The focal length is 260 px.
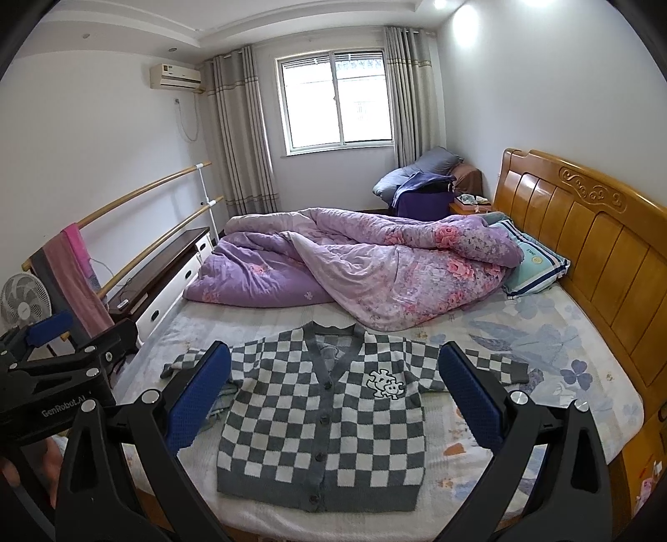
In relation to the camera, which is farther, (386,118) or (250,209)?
(250,209)

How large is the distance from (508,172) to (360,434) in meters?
1.793

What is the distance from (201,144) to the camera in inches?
107.63

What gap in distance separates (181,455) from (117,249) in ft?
5.930

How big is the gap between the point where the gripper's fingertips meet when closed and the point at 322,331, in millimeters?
812

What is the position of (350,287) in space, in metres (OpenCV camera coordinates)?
(0.062, 0.061, 1.011)

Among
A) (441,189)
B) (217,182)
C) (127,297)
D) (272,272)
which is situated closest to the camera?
(272,272)

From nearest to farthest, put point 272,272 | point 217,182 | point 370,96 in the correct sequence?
point 272,272
point 370,96
point 217,182

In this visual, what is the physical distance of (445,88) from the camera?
2279 millimetres

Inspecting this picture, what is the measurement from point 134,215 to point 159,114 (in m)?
1.144

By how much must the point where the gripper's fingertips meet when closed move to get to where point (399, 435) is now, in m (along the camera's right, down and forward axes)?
(0.161, 0.373, 0.410)

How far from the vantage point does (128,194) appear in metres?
1.363

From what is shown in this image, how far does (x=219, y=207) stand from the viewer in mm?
3055

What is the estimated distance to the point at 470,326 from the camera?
33.29 inches

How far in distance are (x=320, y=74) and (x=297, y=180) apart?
1.445 m

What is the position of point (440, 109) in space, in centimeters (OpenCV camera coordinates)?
(131.1, -201.6, 250.8)

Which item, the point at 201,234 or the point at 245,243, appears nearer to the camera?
the point at 245,243

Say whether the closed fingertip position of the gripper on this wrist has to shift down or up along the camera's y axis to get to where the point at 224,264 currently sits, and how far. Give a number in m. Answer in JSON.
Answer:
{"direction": "up", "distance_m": 0.080}

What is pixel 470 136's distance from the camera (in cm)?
202.6

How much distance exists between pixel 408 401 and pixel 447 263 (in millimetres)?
561

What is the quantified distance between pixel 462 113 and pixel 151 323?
3414 mm

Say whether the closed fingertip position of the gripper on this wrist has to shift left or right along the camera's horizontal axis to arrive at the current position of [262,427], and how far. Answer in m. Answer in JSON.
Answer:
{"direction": "left", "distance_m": 0.199}

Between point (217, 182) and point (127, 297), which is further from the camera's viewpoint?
point (217, 182)

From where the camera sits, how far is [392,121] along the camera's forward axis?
262.5 cm

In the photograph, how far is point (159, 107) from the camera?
5.813 ft

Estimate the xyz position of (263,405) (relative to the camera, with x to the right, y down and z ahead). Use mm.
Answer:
(-208, 389, 662)

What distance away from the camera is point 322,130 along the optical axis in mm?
2899
